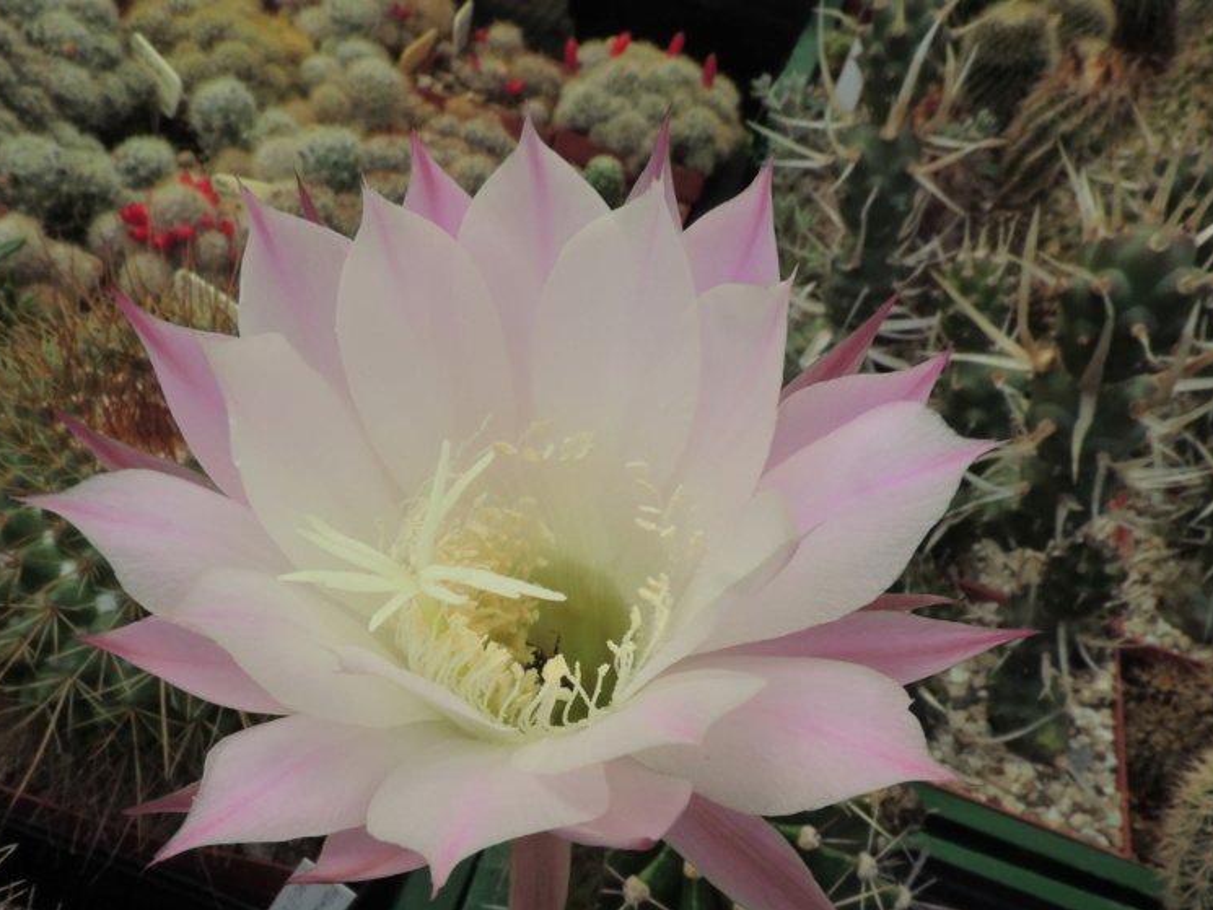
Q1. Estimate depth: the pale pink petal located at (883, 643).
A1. The pale pink petal located at (883, 643) sits about 172 mm away.

